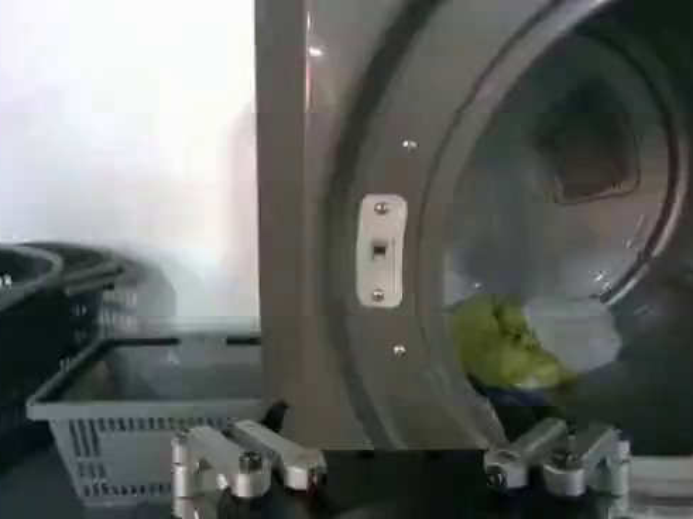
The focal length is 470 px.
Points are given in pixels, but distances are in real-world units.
Question: Based on this photo, what's the distance between the spot at pixel x=62, y=105 and the spot at pixel x=91, y=151?
Answer: 0.028 m

Question: Give me the depth of the spot at pixel x=62, y=105.
Answer: 0.267 m

Question: what is distance of the spot at pixel x=107, y=174 to the camera
Answer: 0.277 m

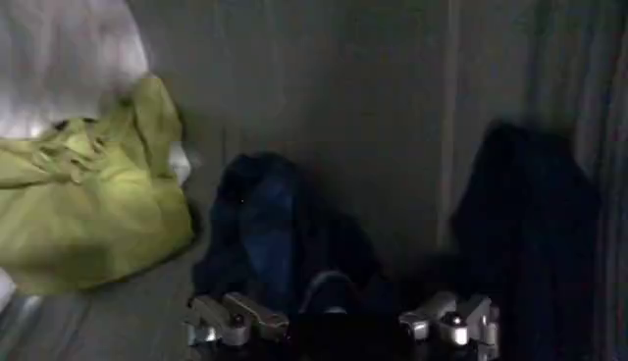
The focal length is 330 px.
Question: Based on this photo, what's the distance between the spot at pixel x=179, y=108 and the pale white-grey fabric at pixel x=59, y=58?
Answer: 0.108 m

Question: Give me the depth of the pale white-grey fabric at pixel x=59, y=58.
Answer: 0.280 m

Question: what is distance of the spot at pixel x=126, y=334 to the camera
Answer: 0.335 m

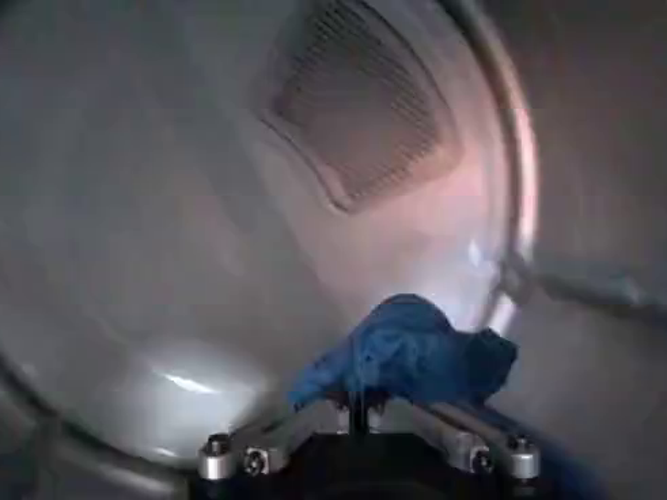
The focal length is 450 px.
Question: Based on this photo, what's the distance between the spot at pixel x=284, y=199 and the spot at pixel x=344, y=159?
Answer: 0.080 m

Question: Give me the depth of the spot at pixel x=75, y=397.
Answer: 0.477 m

Question: what is distance of the spot at pixel x=626, y=324 to the camera
Answer: 0.398 m

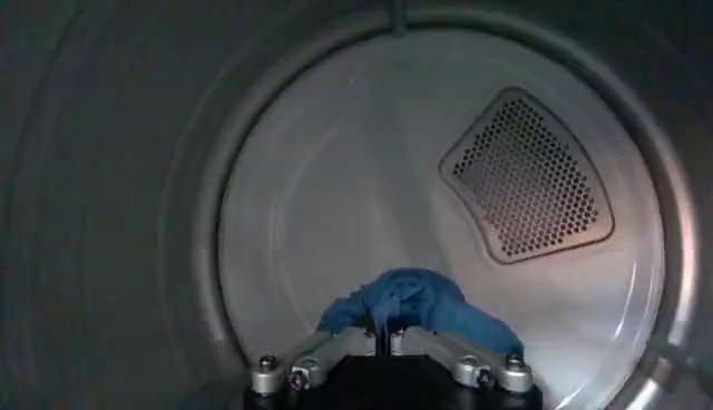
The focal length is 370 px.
Question: Based on this photo, what's the distance between the perforated vent at pixel x=529, y=178 and the spot at pixel x=576, y=372?
Answer: 0.260 m

Question: Give me the depth of the perforated vent at pixel x=529, y=178.
Answer: 0.495 m

Question: what is distance of the spot at pixel x=527, y=296 to the camera
Answer: 0.493 m

